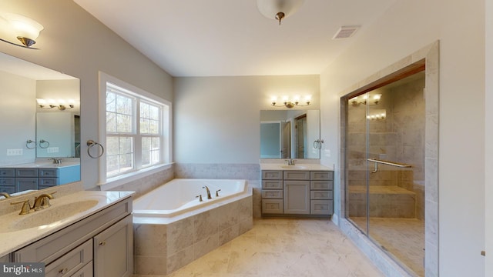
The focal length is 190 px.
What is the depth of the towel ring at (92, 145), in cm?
182.7
